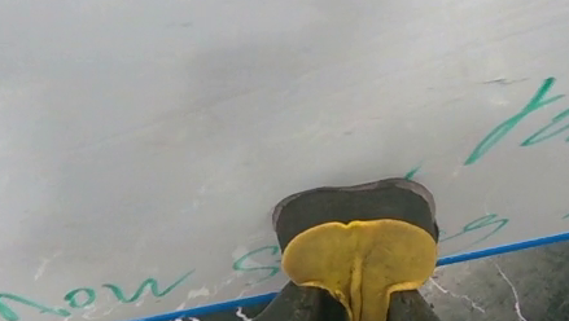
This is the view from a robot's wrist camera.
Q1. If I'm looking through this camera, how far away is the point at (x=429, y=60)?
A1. Approx. 9.4 cm

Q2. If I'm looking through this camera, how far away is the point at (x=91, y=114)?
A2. Approx. 9.9 cm

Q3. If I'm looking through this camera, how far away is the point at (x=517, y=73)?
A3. Approx. 9.8 cm

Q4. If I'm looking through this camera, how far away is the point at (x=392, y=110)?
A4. Approx. 10.4 cm

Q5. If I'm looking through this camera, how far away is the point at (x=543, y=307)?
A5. Approx. 19.6 cm

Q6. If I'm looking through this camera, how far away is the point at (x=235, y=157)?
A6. Approx. 11.3 cm

